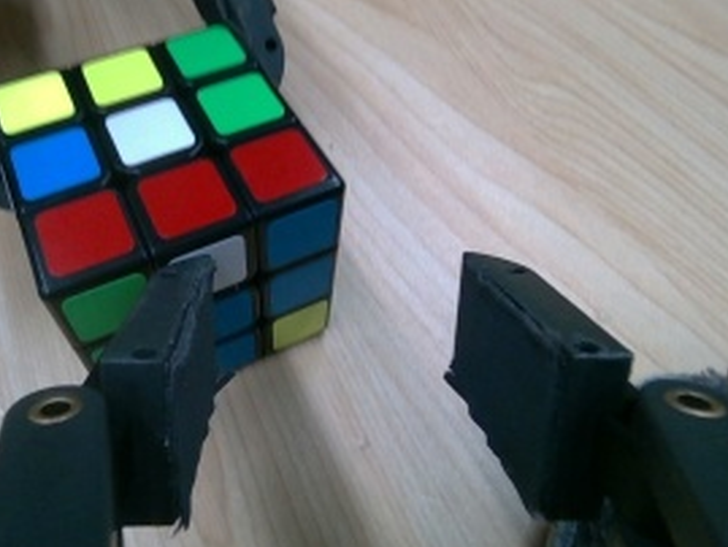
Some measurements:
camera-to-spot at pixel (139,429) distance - 7 centimetres.
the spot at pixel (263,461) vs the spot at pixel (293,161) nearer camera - The spot at pixel (293,161).
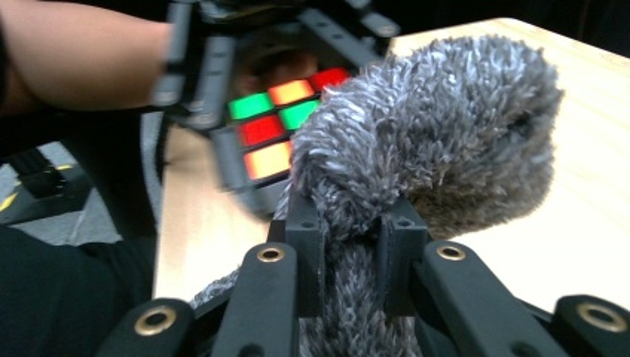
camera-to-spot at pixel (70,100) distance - 31 centimetres.
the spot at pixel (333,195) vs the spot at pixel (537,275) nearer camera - The spot at pixel (333,195).
